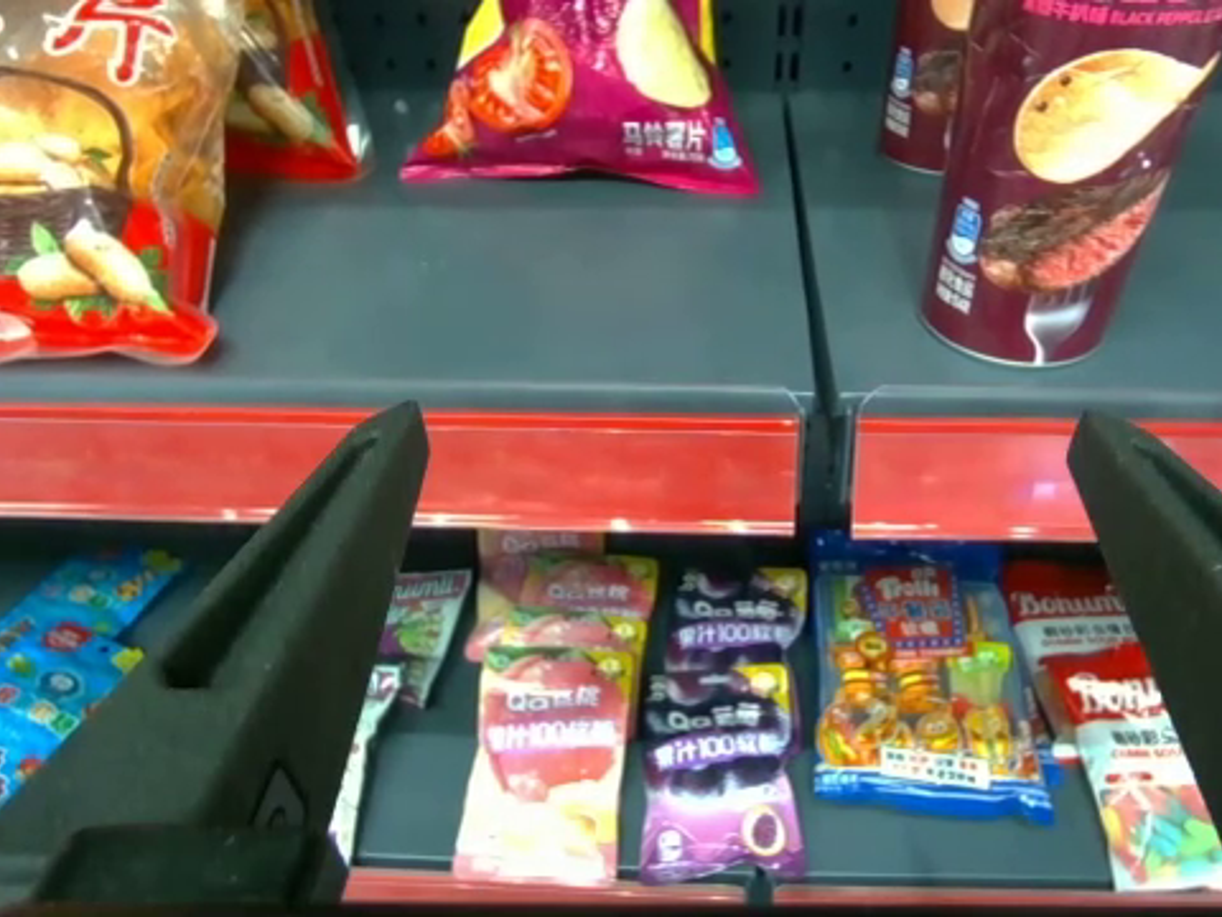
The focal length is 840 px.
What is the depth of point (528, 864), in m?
0.537
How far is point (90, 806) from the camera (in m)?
0.064
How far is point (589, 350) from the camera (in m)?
0.263
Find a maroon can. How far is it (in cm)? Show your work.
Pixel: (1085, 77)
Opposite edges: (951, 150), (1161, 189)
Size in pixels = sqrt((1161 - 951)**2 + (189 - 150)**2) = 214 px
Actual size ~ 6.3 cm
Depth = focal length * actual size / size in pixels = 840 * 6.3 / 214 = 24.7 cm
